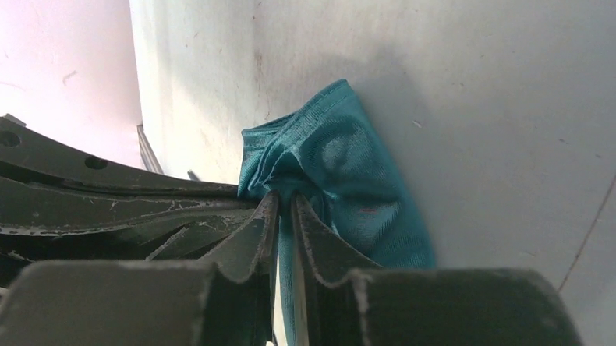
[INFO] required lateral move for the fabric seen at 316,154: right
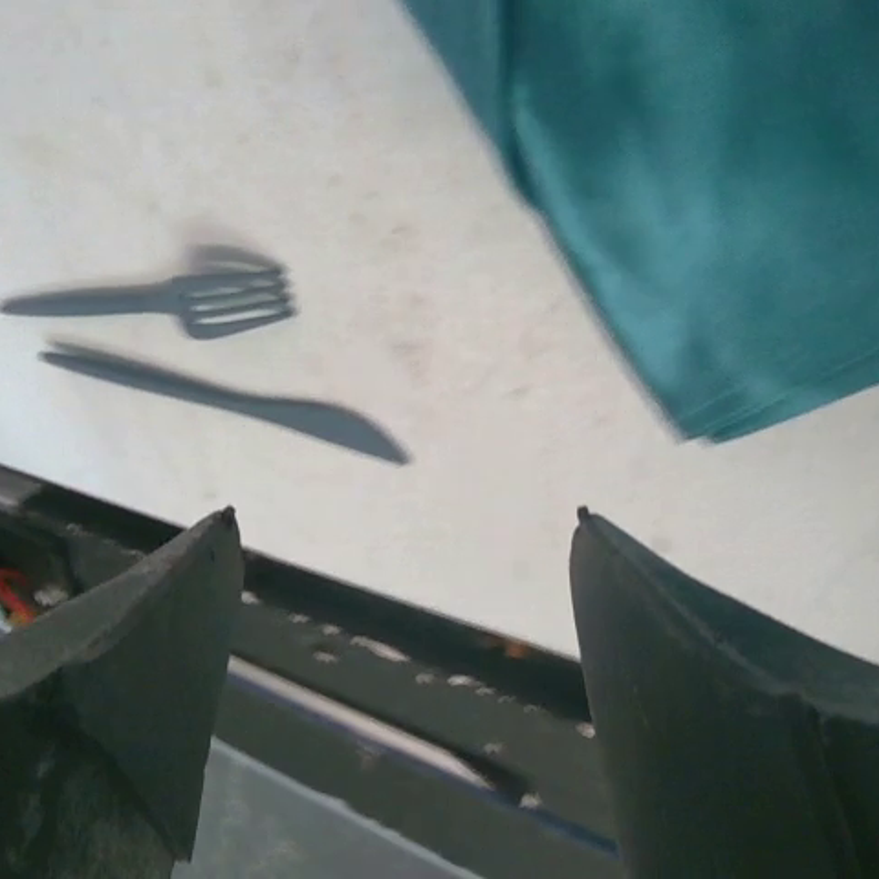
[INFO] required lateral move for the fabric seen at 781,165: right
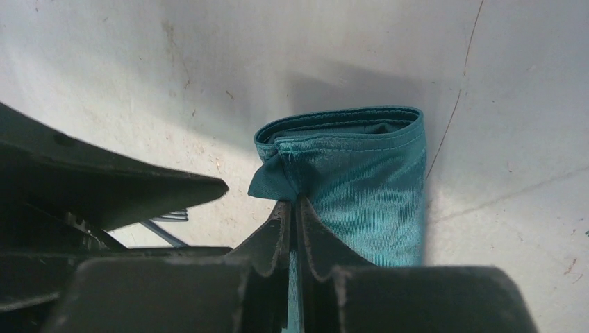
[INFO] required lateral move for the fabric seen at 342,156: right
